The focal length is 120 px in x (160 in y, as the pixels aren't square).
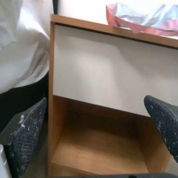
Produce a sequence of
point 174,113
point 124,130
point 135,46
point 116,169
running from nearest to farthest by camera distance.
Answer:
point 174,113 < point 135,46 < point 116,169 < point 124,130

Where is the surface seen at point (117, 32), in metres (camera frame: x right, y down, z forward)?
(0.066, -0.097, 0.278)

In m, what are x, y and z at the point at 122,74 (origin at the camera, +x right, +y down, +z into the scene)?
(0.088, -0.028, 0.322)

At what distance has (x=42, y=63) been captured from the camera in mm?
422

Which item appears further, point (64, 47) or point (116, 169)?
point (116, 169)

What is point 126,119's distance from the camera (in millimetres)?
698

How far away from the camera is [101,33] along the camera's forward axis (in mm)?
294

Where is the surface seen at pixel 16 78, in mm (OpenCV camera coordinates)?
(-167, -19, 274)

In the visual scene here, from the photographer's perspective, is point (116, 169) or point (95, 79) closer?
point (95, 79)

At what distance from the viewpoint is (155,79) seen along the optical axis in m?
0.318

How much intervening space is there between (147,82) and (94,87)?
14.1 cm

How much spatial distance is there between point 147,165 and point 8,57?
22.05 inches

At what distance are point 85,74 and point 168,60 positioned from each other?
209 millimetres

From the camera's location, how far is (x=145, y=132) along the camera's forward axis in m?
0.554

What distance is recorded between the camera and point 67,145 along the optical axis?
1.683 feet

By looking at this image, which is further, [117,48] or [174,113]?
[117,48]

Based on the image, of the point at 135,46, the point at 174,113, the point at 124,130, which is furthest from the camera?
the point at 124,130

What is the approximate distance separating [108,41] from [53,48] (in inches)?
5.63

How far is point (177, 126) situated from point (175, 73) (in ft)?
0.913

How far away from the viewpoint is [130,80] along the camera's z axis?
0.324 metres

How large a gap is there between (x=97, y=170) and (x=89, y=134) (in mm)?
148

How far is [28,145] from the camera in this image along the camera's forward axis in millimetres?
86

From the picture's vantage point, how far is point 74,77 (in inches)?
13.23
